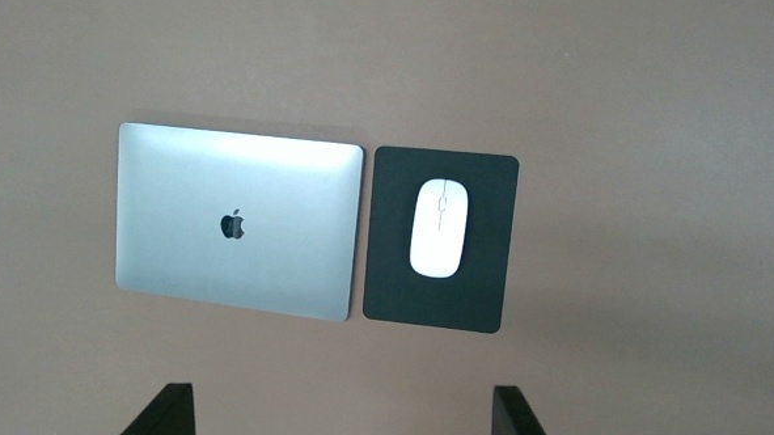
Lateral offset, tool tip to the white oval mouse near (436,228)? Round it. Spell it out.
Right by eight centimetres
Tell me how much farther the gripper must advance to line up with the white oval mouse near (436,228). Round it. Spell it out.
Forty-two centimetres
